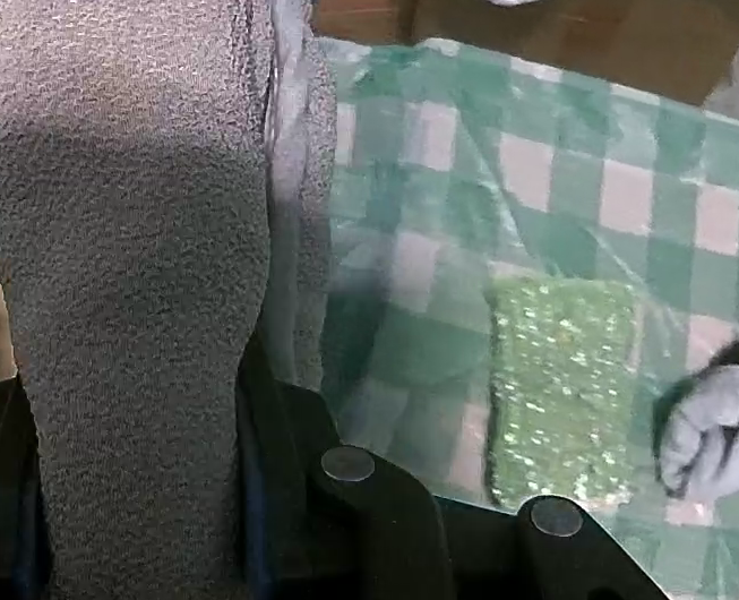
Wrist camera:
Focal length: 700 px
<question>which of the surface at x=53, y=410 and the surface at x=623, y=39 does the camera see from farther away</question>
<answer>Of the two, the surface at x=53, y=410 and the surface at x=623, y=39, the farther is the surface at x=623, y=39.</answer>
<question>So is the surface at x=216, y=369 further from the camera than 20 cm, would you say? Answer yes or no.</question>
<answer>no</answer>
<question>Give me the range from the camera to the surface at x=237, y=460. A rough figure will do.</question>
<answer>From the look of it, the surface at x=237, y=460 is 9 cm from the camera.</answer>
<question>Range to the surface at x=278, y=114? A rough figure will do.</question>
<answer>The camera is separated from the surface at x=278, y=114 by 12 cm.</answer>
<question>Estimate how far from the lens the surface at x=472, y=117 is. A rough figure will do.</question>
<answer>The surface at x=472, y=117 appears at a camera distance of 34 cm.</answer>
